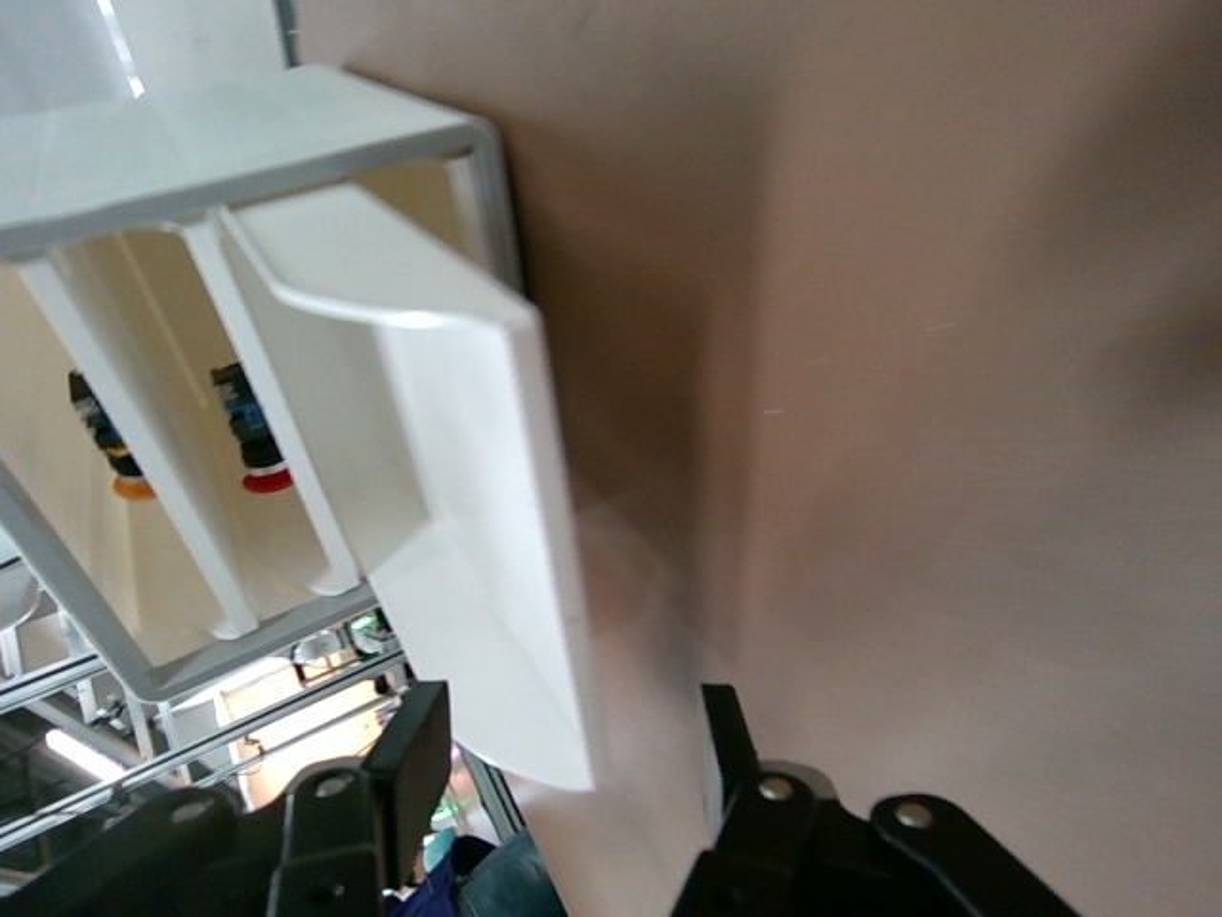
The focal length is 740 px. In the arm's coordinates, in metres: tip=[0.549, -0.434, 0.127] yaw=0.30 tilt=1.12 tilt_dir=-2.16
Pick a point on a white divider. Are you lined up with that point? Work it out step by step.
White divider: at (405, 358)
Where the gripper would land if lowered vertically: (960, 520)
Error right in the picture ≈ -0.280 m
Error up in the picture ≈ -0.059 m (measured in the arm's xy plane; from this camera angle, the point appears above the landing spot)
Picture right, in the arm's axes = (cos(yaw), sin(yaw)) = (cos(0.30), sin(0.30)) = (0.955, 0.296)
Picture up, in the arm's axes = (-sin(yaw), cos(yaw)) = (-0.296, 0.955)
Move = error right × picture right + error up × picture up = -0.280 × (0.955, 0.296) + (-0.059) × (-0.296, 0.955) = (-0.250, -0.139) m
Target = tip + move = (0.549, -0.434) + (-0.250, -0.139) = (0.299, -0.573) m
Distance to move = √((-0.250)² + (-0.139)²) = 0.286 m
Lined up (within 0.02 m)? 0.286 ≥ 0.02, so no
